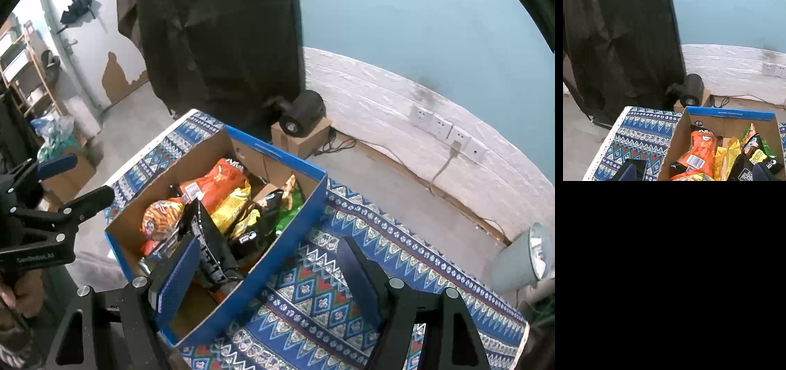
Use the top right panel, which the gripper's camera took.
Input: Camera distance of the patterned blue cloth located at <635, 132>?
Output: 0.471 metres.
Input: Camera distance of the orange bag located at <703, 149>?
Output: 0.293 metres.
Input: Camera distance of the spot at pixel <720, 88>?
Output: 1.000 metres.
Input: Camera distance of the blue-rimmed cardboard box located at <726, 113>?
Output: 0.340 metres.
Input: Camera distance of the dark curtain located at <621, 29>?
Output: 0.487 metres.
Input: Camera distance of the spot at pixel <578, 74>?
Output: 0.553 metres.
